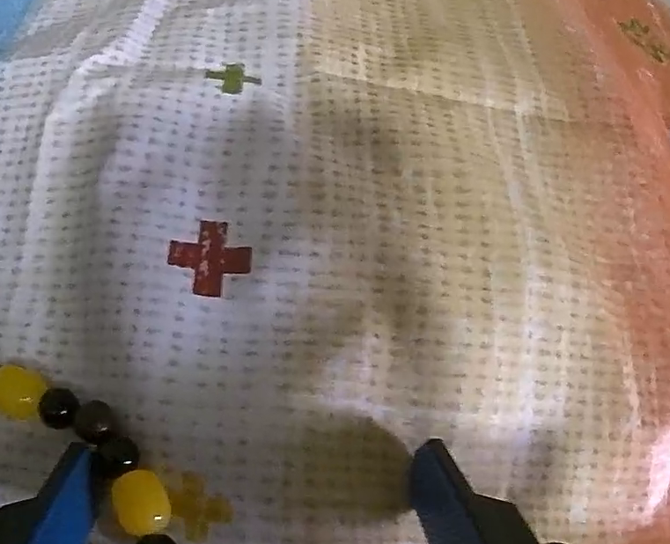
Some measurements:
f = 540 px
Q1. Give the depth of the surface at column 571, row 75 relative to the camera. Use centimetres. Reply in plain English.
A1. The surface at column 571, row 75 is at a depth of 17.8cm.

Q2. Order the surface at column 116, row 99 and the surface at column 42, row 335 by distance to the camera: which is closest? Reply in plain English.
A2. Of the surface at column 116, row 99 and the surface at column 42, row 335, the one in front from the camera's view is the surface at column 42, row 335.

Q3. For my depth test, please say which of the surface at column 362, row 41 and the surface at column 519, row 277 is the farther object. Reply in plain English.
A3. Out of the surface at column 362, row 41 and the surface at column 519, row 277, the one further from the camera is the surface at column 362, row 41.

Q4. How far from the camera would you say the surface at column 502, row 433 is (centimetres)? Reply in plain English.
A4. In camera coordinates, the surface at column 502, row 433 has a depth of 12.3cm.

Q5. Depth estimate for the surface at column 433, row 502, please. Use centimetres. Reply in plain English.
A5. Along the camera's viewing axis, the surface at column 433, row 502 is 10.1cm out.

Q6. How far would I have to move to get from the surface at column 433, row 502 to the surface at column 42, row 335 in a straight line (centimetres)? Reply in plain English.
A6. The segment joining the surface at column 433, row 502 and the surface at column 42, row 335 has a length of 9.7cm.

